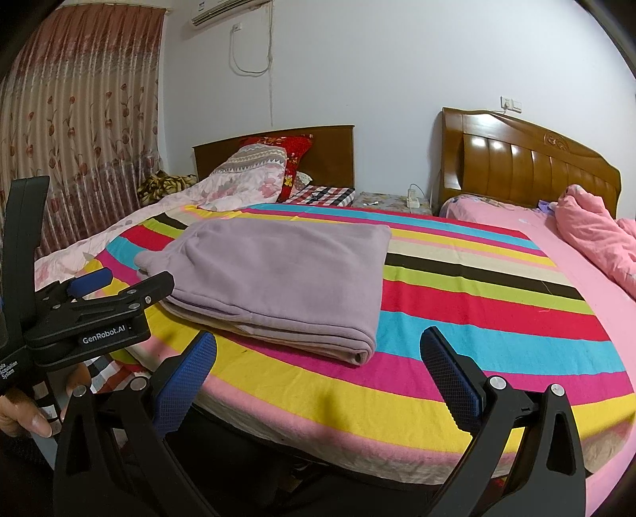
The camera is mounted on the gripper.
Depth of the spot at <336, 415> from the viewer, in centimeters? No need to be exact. 16 cm.
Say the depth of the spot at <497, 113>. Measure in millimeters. 1081 mm or so.
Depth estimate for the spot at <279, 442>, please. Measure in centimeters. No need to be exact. Maybe 16 cm.
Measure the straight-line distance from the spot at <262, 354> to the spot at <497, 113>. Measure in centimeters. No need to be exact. Best guess: 187 cm.
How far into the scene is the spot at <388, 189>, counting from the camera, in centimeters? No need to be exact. It's roughly 165 cm from the lens.
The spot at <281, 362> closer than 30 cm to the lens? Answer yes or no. Yes
